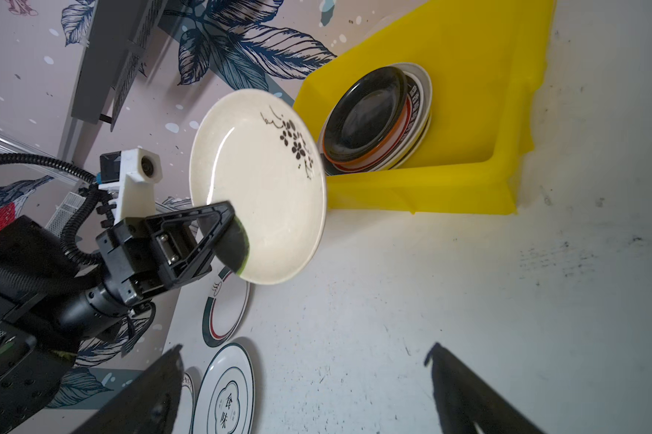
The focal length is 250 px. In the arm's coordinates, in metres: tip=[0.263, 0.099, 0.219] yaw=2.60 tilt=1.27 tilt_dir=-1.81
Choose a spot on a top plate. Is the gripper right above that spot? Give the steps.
Top plate: at (255, 163)
Where the gripper would land: (478, 397)
Offset right in the picture ≈ -0.056 m
Offset up in the picture ≈ 0.151 m
Picture right, in the arm's axes = (cos(yaw), sin(yaw)) = (cos(2.60), sin(2.60)) = (-0.857, 0.516)
Picture up, in the arm's axes = (-sin(yaw), cos(yaw)) = (-0.516, -0.857)
Move = offset right × picture right + offset up × picture up = -0.056 × (-0.857, 0.516) + 0.151 × (-0.516, -0.857) = (-0.030, -0.158) m
New position = tip + move = (0.263, 0.099) + (-0.030, -0.158) = (0.233, -0.059) m
Length of the move = √((-0.030)² + (-0.158)²) = 0.161 m
Lined up (within 0.02 m)? 0.161 ≥ 0.02, so no
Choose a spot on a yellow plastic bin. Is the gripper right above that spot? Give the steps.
Yellow plastic bin: at (477, 43)
Where the gripper would land: (478, 397)
Offset right in the picture ≈ 0.152 m
Offset up in the picture ≈ 0.343 m
Picture right, in the arm's axes = (cos(yaw), sin(yaw)) = (cos(2.60), sin(2.60)) = (-0.857, 0.516)
Picture up, in the arm's axes = (-sin(yaw), cos(yaw)) = (-0.516, -0.857)
Move = offset right × picture right + offset up × picture up = 0.152 × (-0.857, 0.516) + 0.343 × (-0.516, -0.857) = (-0.307, -0.216) m
New position = tip + move = (0.263, 0.099) + (-0.307, -0.216) = (-0.044, -0.117) m
Length of the move = √((-0.307)² + (-0.216)²) = 0.375 m
Lined up (within 0.02 m)? 0.375 ≥ 0.02, so no
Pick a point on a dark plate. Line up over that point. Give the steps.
Dark plate: at (364, 116)
Where the gripper would land: (478, 397)
Offset right in the picture ≈ -0.008 m
Offset up in the picture ≈ 0.347 m
Picture right, in the arm's axes = (cos(yaw), sin(yaw)) = (cos(2.60), sin(2.60)) = (-0.857, 0.516)
Picture up, in the arm's axes = (-sin(yaw), cos(yaw)) = (-0.516, -0.857)
Move = offset right × picture right + offset up × picture up = -0.008 × (-0.857, 0.516) + 0.347 × (-0.516, -0.857) = (-0.172, -0.302) m
New position = tip + move = (0.263, 0.099) + (-0.172, -0.302) = (0.091, -0.203) m
Length of the move = √((-0.172)² + (-0.302)²) = 0.348 m
Lined up before moving (within 0.02 m)? 0.348 ≥ 0.02, so no
